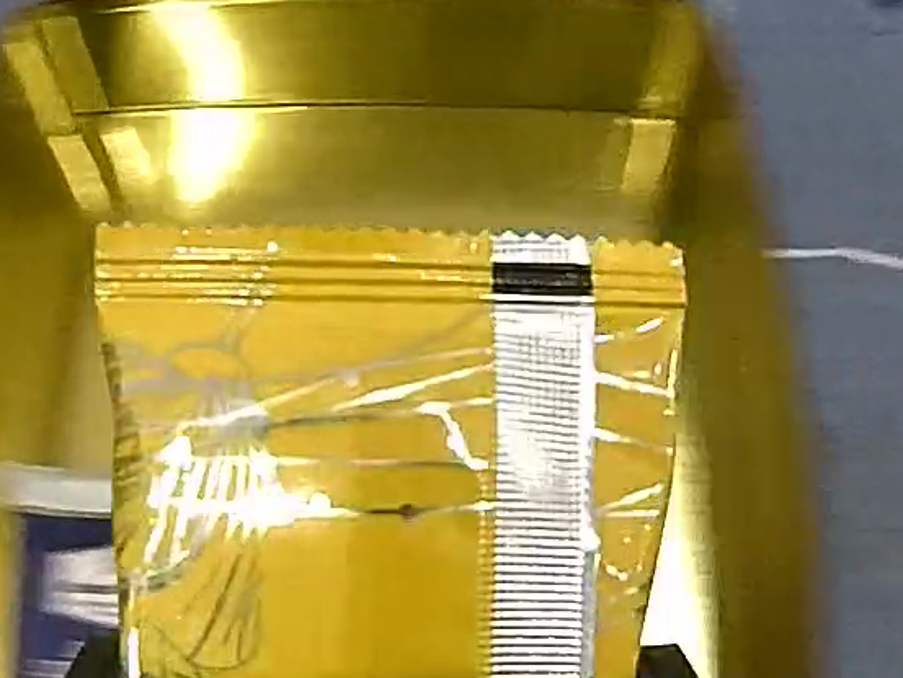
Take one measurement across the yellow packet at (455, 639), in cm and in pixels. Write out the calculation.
Actual size ≈ 5.5 cm
Edges: (120, 625), (636, 648)
Apparent size = √((636 − 120)² + (648 − 625)²) = 517 px
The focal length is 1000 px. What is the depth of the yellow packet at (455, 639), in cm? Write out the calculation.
Depth = focal length × actual size ÷ apparent size = 1000 × 5.5 ÷ 517 = 10.6 cm
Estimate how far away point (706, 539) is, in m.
0.22
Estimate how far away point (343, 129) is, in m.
0.27
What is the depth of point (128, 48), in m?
0.25
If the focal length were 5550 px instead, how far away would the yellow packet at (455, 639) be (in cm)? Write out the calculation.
Depth = focal length × actual size ÷ apparent size = 5550 × 5.5 ÷ 517 = 59.0 cm
